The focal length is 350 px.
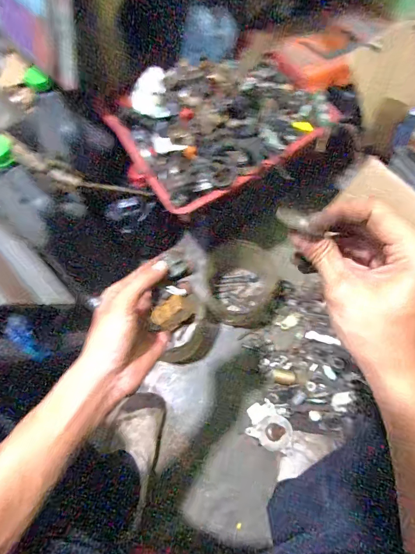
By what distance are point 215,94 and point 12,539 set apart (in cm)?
55.7

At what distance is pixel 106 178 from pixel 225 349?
404mm

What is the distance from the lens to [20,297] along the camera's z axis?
542mm

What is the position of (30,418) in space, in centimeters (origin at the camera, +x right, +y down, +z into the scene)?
(-15.0, 11.9, 29.9)

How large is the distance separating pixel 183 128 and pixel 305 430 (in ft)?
1.837

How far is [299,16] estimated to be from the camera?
0.705 m

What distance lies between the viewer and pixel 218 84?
1.699ft

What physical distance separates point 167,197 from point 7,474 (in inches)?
15.34

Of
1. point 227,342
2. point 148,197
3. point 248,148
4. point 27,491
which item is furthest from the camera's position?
point 227,342

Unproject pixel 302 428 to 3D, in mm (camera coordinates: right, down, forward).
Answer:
(175, 279, 650)

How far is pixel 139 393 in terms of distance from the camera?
691 millimetres

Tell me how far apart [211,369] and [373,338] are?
1.762 feet

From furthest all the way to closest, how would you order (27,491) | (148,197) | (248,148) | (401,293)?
(148,197) > (248,148) > (27,491) > (401,293)

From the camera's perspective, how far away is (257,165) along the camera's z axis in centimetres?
54.8

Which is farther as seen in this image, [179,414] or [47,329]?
[179,414]

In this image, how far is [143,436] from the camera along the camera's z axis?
0.657 metres

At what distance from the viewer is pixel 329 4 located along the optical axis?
2.317 feet

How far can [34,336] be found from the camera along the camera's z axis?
548mm

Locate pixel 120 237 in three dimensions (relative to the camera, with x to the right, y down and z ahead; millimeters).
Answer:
(-165, -76, 671)

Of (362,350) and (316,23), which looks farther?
(316,23)

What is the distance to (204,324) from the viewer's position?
0.749 meters

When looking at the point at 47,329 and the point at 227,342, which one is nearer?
the point at 47,329

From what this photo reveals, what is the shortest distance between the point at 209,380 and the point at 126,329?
17.77 inches
